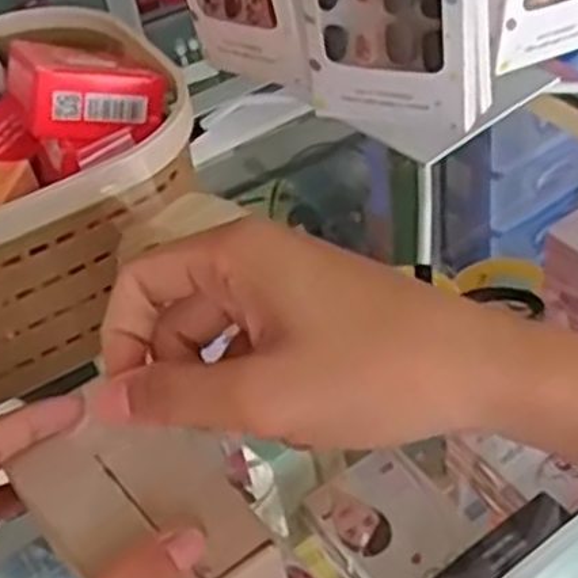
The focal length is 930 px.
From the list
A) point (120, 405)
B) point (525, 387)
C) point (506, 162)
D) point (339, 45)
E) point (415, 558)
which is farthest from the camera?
point (506, 162)

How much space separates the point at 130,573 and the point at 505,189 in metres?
0.515

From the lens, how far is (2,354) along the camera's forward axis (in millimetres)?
399

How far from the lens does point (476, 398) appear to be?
24.0 cm

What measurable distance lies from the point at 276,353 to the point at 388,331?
3.0cm

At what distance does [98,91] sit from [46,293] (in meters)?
0.093

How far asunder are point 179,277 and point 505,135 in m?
0.482

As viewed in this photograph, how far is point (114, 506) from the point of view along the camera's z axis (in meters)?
0.319

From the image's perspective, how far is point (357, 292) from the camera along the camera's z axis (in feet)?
0.827

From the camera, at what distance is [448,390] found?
0.787ft

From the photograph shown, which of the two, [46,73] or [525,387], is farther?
[46,73]

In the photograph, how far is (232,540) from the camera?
29.9cm

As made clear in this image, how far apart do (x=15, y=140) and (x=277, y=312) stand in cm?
24.2

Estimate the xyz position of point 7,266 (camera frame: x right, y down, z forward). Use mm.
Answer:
(-111, -9, 378)

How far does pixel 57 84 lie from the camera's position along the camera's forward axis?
408 millimetres

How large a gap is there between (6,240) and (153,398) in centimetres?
13.6

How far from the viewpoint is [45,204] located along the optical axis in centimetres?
36.6

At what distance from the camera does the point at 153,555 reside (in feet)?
0.943

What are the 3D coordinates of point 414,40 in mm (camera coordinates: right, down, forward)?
(50, -99, 367)

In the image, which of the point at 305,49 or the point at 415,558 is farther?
the point at 415,558

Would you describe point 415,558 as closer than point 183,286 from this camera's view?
No

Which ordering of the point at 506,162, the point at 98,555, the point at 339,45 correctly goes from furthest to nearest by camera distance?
the point at 506,162 → the point at 339,45 → the point at 98,555

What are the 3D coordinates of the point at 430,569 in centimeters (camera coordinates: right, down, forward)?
(8.3, 16.4, 54.1)
